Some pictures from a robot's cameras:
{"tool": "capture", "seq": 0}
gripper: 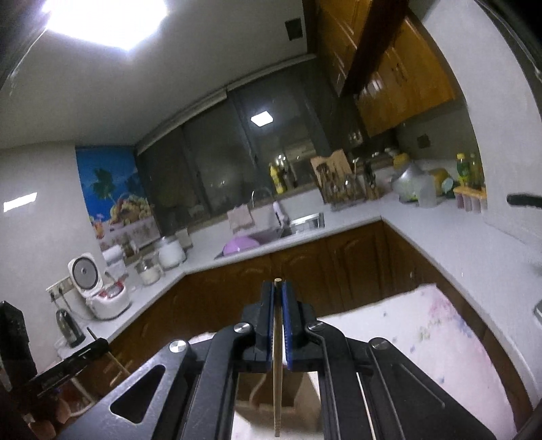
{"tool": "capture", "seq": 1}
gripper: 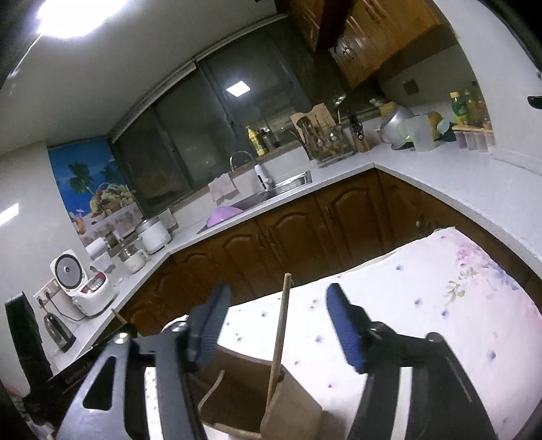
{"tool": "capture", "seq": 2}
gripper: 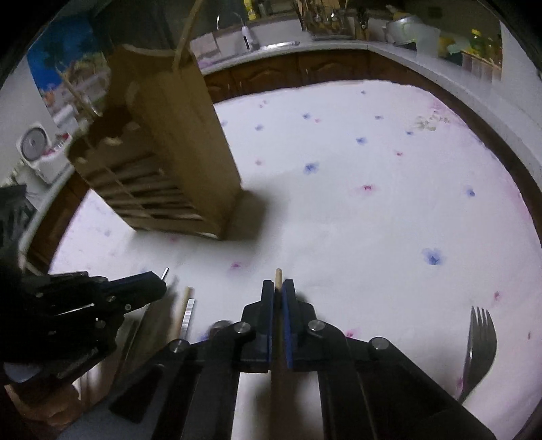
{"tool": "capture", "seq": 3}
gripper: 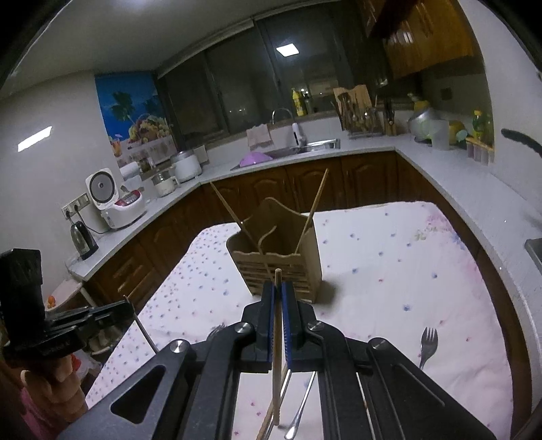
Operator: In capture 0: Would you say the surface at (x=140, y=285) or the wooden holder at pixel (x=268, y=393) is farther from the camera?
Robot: The surface at (x=140, y=285).
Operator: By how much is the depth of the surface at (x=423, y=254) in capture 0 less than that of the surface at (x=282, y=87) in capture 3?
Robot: 104 centimeters.
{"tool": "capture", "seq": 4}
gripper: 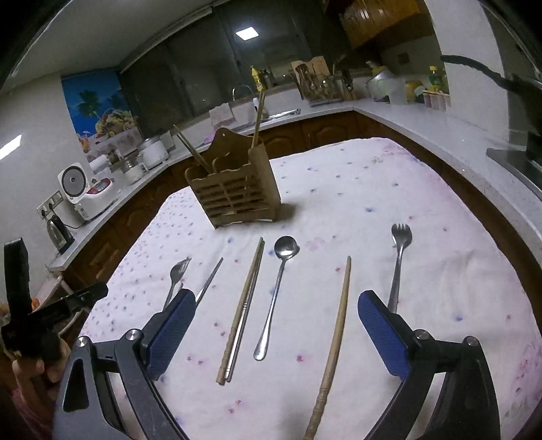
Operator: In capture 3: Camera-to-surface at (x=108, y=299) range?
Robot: 80 centimeters.
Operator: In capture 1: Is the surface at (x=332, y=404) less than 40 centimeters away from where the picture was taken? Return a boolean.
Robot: True
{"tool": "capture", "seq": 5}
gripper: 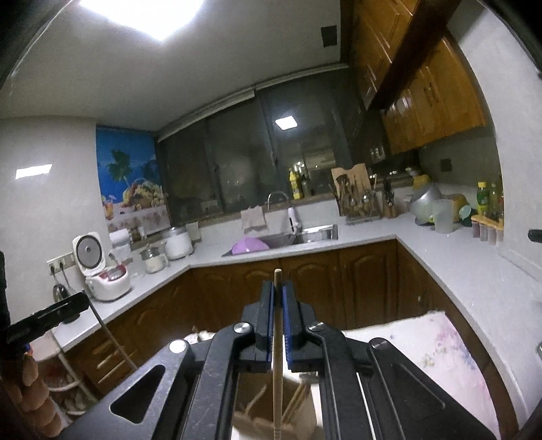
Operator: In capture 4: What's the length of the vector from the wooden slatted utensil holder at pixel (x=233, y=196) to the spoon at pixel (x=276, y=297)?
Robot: 21 centimeters.
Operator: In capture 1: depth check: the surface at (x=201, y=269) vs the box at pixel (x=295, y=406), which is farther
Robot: The surface at (x=201, y=269).
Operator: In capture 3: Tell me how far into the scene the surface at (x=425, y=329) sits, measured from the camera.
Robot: 24 centimeters.
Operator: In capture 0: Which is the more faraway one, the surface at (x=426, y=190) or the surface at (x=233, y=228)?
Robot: The surface at (x=233, y=228).
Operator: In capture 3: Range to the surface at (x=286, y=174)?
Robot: 135 centimeters.
